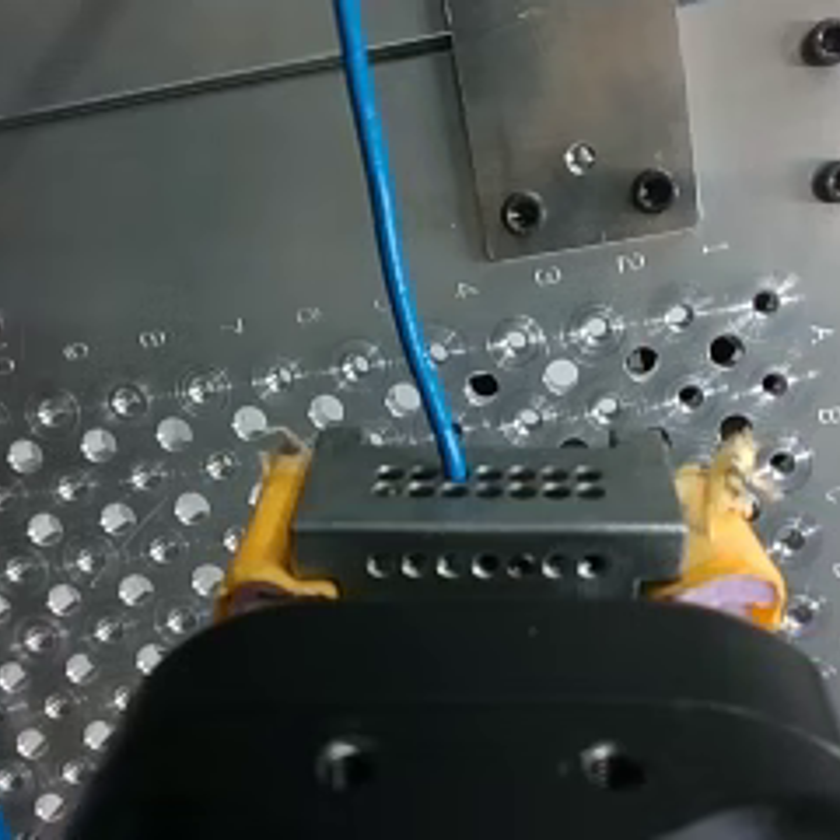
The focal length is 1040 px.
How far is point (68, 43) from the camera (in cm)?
24.9
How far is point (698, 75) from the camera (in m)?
0.240
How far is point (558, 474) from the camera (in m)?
0.123
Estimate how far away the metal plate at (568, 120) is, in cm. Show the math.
Physical span ≈ 5.0 cm
Opposite edges: (466, 131), (682, 109)
Apparent span = √((682 - 466)² + (131 - 109)²) = 217 px
Distance from the camera = focal length · physical span / apparent span = 1040 · 5.0 / 217 = 24.0 cm
